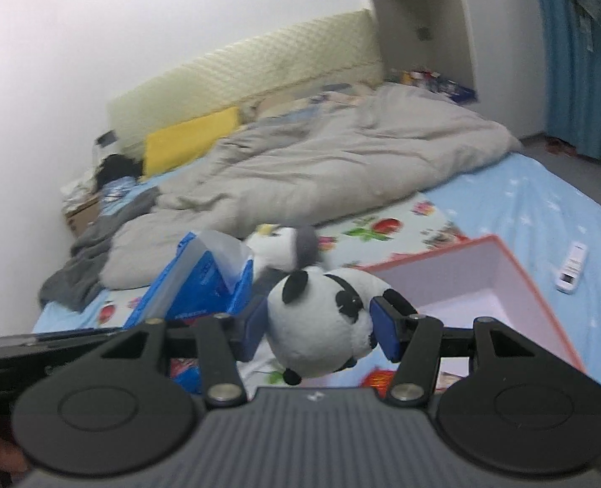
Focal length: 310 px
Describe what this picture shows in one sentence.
A black gripper holds a black-and-white plush toy in front of a bed with a rumpled grey quilt, a yellow pillow, a blue bag and an open box with a pink rim.

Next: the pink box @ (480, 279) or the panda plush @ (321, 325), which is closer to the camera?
panda plush

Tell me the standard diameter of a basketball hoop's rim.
18 inches (about 46 cm)

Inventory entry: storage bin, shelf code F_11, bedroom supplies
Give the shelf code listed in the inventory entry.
F_11

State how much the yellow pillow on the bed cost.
I can't tell the pillow's price from a photo.

